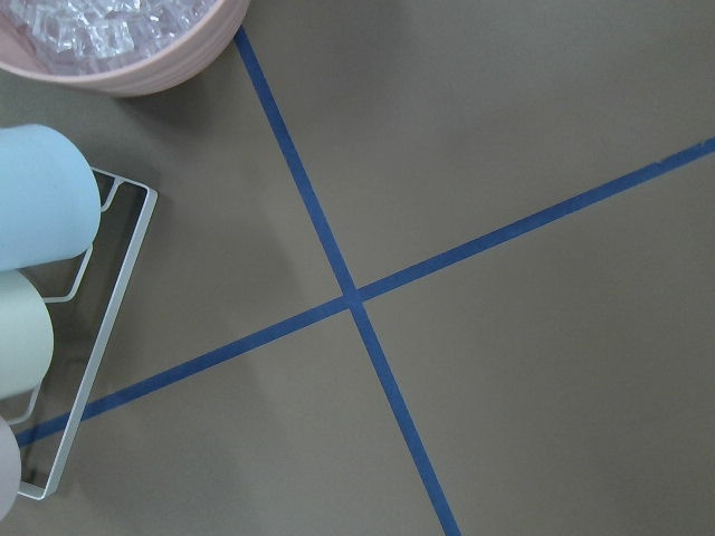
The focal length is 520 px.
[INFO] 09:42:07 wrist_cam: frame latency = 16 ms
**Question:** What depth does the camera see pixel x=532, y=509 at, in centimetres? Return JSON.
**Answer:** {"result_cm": 36.6}

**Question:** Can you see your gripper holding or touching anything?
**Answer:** No, no gripper is in view

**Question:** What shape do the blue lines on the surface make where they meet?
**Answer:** A cross

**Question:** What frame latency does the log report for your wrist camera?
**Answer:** The reported frame latency is 16 ms.

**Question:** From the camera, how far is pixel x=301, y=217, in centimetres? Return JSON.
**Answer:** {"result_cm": 38.3}

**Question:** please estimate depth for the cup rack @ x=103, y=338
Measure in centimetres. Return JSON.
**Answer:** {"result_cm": 38.4}

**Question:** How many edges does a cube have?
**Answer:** Twelve

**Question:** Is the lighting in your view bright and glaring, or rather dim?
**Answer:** Rather dim

